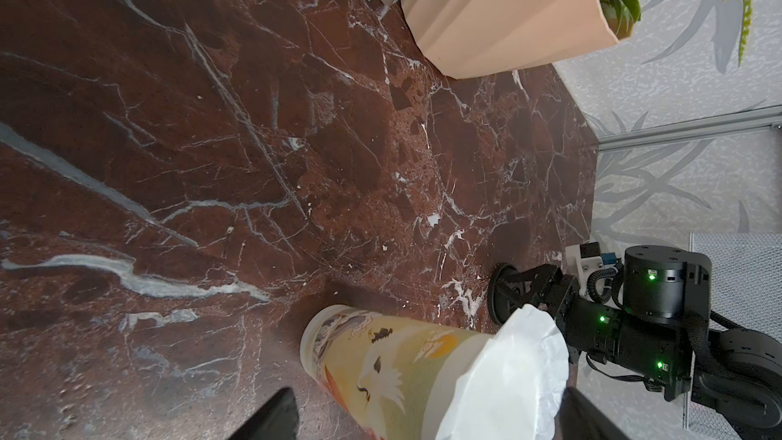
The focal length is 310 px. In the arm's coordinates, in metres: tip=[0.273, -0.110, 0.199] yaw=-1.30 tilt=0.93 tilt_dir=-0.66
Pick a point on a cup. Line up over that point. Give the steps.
Cup: pixel (388, 364)
Where the gripper would land: (235, 308)
Offset right in the picture ~ 0.044 m
Offset up in the picture ~ -0.020 m
Picture right, in the arm's axes = (cos(yaw), sin(yaw)) = (cos(-1.30), sin(-1.30)) = (0.267, -0.964)
Picture up, in the arm's axes = (-sin(yaw), cos(yaw)) = (0.964, 0.267)
Move = offset right * picture right + offset up * picture up = 0.044 * (0.267, -0.964) + (-0.020) * (0.964, 0.267) = (-0.008, -0.048) m
Goal = tip + move = (0.273, -0.110) + (-0.008, -0.048) = (0.265, -0.158) m
Distance to move = sqrt((-0.008)**2 + (-0.048)**2) = 0.049 m
Lined up to begin with (within 0.02 m)? 0.049 >= 0.02, so no
